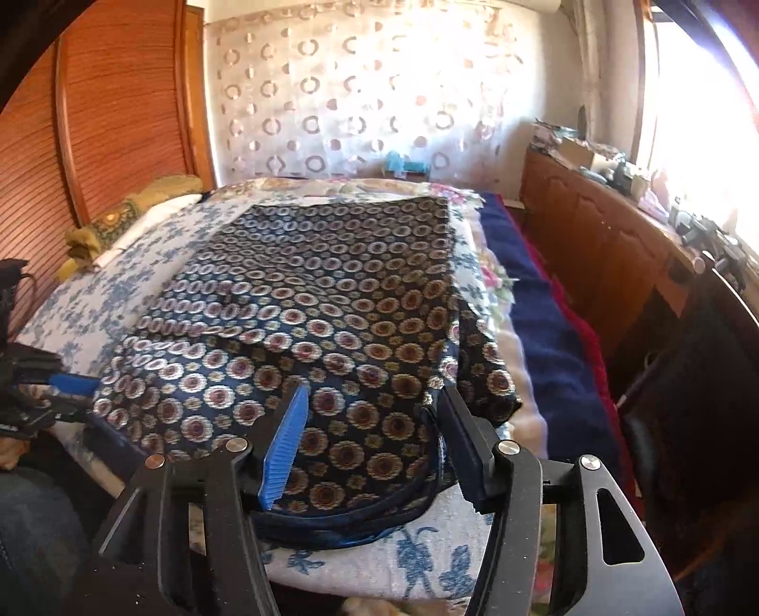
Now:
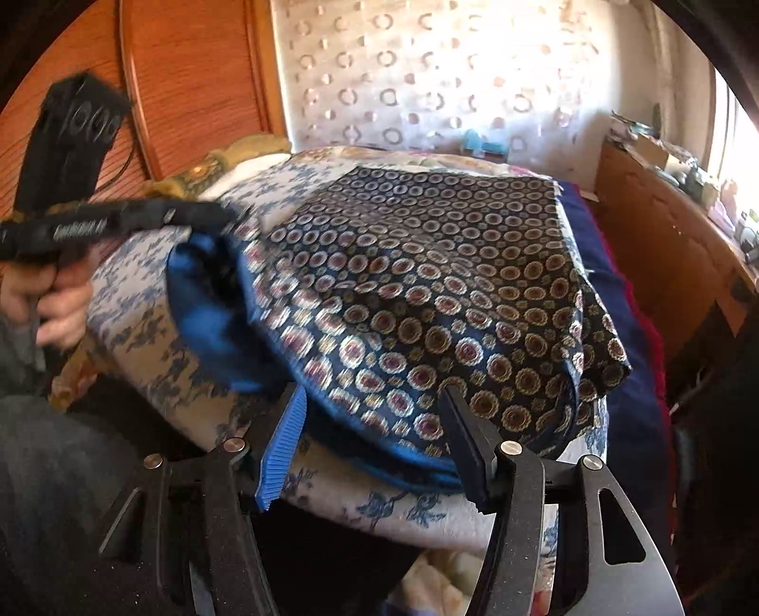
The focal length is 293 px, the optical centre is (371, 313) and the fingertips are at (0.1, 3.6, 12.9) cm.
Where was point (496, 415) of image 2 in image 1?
[361, 464]
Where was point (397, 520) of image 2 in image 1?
[278, 567]
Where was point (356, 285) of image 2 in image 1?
[222, 330]
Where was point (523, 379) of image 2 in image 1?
[392, 424]
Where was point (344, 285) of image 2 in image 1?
[211, 330]
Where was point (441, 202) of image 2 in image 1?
[328, 235]
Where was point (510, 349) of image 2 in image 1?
[376, 393]
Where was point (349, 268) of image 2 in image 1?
[221, 315]
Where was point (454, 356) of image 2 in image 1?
[312, 407]
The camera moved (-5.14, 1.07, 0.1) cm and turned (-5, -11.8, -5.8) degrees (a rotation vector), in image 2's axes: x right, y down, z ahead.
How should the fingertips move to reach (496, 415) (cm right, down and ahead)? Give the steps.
In image 1: (361, 464)
Lens distortion: too large to triangulate
Depth by eye ≈ 14.1 cm
Right of the camera ≈ 6.8 cm
Down from the camera ≈ 5.5 cm
Offset = (right, down, depth) - fingertips = (6.8, 5.5, 14.1) - (0.1, 3.6, 12.9) = (6.7, 1.9, 1.2) cm
If I closed now, would that point be between the fingertips? no
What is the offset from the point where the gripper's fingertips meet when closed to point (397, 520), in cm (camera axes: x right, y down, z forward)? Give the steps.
In image 1: (278, 567)
Lens distortion: too large to triangulate
Depth by eye ≈ 11.5 cm
Right of the camera ≈ 1.2 cm
Down from the camera ≈ 10.0 cm
Offset = (right, down, depth) - fingertips = (1.2, 10.0, 11.5) - (0.1, 3.6, 12.9) = (1.1, 6.4, -1.4) cm
If I closed now, would that point be between the fingertips? no
